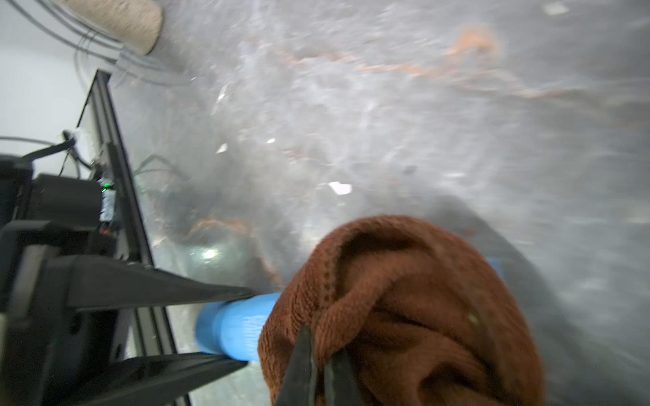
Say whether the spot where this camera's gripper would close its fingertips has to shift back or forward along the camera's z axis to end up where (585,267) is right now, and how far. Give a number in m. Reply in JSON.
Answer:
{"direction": "back", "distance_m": 0.022}

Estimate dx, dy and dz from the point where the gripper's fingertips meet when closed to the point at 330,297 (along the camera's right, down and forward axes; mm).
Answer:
(3, -20, -17)

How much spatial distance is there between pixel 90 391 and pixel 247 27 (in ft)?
0.777

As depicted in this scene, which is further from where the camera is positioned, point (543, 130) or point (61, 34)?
point (61, 34)

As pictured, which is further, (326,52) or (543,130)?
(326,52)

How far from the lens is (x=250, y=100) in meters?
0.177

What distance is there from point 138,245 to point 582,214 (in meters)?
0.337

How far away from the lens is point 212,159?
0.194 m

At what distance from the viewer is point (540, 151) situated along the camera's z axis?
82 mm

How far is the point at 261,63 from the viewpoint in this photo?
0.175 meters

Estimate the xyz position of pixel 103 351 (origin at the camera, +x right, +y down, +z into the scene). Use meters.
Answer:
(-0.116, 0.075, 0.122)

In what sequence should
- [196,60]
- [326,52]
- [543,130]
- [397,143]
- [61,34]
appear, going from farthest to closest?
1. [61,34]
2. [196,60]
3. [326,52]
4. [397,143]
5. [543,130]

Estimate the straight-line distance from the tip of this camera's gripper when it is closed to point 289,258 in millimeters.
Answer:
50

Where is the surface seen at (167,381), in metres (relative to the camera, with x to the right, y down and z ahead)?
(-0.070, 0.077, 0.104)

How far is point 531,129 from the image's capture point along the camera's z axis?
8.4cm

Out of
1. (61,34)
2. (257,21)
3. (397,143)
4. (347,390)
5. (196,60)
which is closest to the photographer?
(347,390)

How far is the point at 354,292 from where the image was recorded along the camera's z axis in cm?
7.5

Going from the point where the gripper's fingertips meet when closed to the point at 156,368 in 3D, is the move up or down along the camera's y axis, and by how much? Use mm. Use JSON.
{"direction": "down", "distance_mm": 35}

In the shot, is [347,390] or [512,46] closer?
[347,390]

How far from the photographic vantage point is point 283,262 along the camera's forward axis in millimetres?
140

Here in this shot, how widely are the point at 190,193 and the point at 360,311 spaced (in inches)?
7.57

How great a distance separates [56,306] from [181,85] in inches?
8.70

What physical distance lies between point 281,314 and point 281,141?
0.101m

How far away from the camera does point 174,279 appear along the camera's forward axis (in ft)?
0.374

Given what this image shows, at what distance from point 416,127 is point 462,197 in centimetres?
3.6

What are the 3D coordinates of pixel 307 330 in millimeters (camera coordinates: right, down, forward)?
(-4, 44, 83)

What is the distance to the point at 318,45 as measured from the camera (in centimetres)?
14.6
